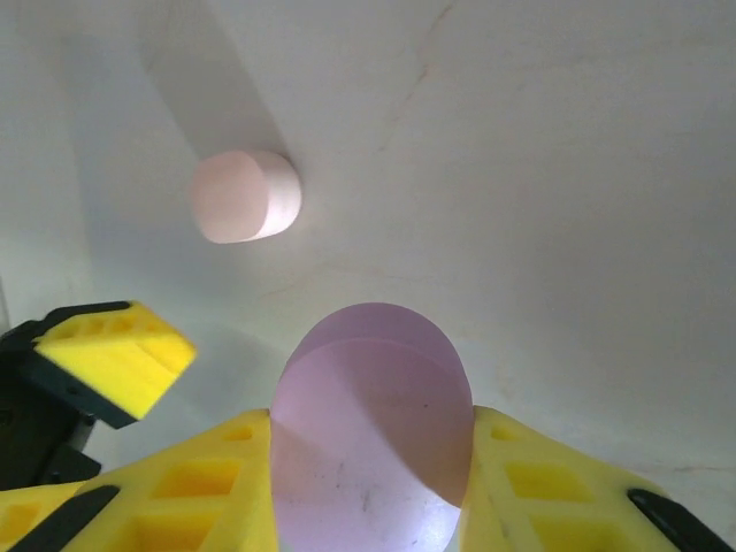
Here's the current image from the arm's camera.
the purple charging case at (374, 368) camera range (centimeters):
8.1
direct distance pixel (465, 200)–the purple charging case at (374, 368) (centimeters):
9.9
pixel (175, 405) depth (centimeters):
32.5
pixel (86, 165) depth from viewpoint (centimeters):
33.3
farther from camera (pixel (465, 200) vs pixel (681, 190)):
pixel (465, 200)
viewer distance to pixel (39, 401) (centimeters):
19.7
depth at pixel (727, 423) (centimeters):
12.8
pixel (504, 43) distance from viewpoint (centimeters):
14.4
